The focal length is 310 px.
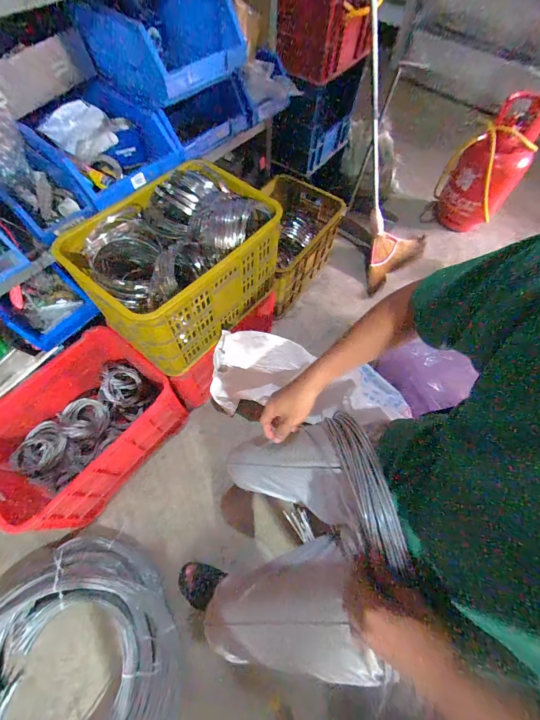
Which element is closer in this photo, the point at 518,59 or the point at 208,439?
the point at 208,439

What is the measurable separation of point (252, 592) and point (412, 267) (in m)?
1.643

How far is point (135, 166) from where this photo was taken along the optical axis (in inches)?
35.42

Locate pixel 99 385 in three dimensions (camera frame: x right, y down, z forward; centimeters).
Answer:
(-63.0, 9.6, 113.3)

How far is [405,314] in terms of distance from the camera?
448 millimetres

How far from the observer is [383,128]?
5.060 feet

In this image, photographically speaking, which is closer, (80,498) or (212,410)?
(80,498)

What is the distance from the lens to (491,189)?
1.526m

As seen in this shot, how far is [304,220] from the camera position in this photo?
4.978 feet

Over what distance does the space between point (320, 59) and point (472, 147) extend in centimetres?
83.8

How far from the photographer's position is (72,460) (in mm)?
1061

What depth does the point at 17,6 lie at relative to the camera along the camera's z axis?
0.690 metres

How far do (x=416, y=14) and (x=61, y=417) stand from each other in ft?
6.048

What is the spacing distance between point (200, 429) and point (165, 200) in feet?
2.828

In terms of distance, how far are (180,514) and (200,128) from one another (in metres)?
1.404

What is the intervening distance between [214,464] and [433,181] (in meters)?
2.295

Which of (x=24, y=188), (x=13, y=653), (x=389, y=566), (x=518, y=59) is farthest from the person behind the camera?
(x=518, y=59)

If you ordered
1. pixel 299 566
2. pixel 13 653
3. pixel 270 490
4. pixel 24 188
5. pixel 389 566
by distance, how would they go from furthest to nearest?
1. pixel 13 653
2. pixel 24 188
3. pixel 270 490
4. pixel 299 566
5. pixel 389 566

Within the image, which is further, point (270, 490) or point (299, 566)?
point (270, 490)

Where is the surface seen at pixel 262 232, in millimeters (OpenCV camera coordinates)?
(-20, -352, 845)

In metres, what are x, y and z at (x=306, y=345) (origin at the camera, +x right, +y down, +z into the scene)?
(0.181, -0.069, 1.545)

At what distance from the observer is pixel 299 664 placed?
1.456ft

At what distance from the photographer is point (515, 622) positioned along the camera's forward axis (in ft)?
1.093
